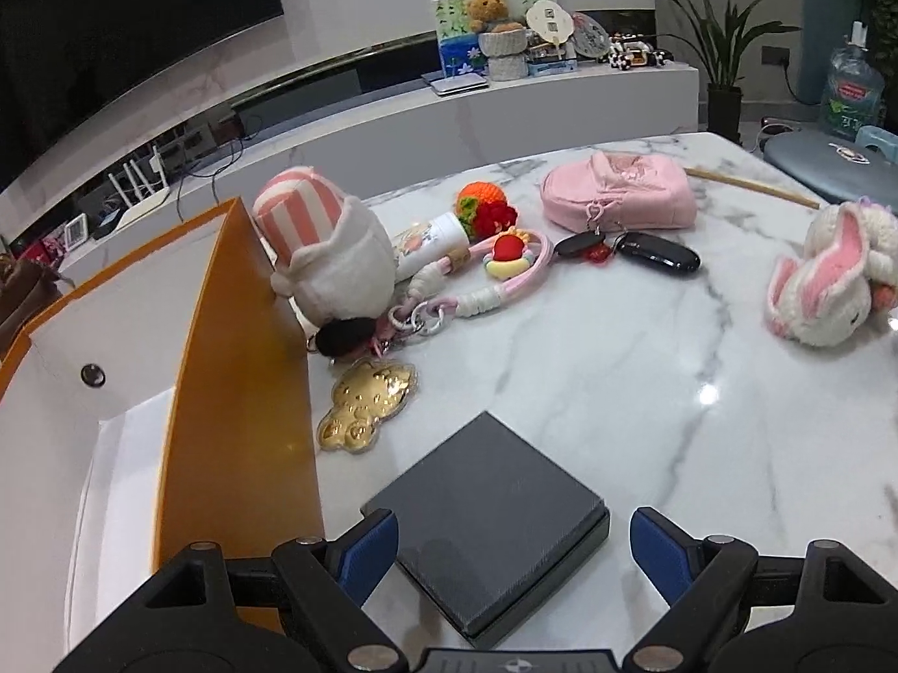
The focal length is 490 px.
**Question:** Should I advise someone starting from the pink pouch to search to the left in the image for the rabbit?
**Answer:** No.

**Question:** If the rabbit were nudged slightly to the left from the camera's view, would the rabbit and the gold bear charm end up closer together or further apart?
**Answer:** Closer together.

**Question:** To guide a person at the camera from the pink pouch to the gold bear charm, do I say go left or right?
**Answer:** Left.

**Question:** If a scanner read this picture from top to bottom, which of the gold bear charm or the pink pouch would get scanned last?
**Answer:** The gold bear charm.

**Question:** With y measured upward from the image's bottom edge, which of the pink pouch or the gold bear charm comes first when sorting by y descending?
**Answer:** The pink pouch.

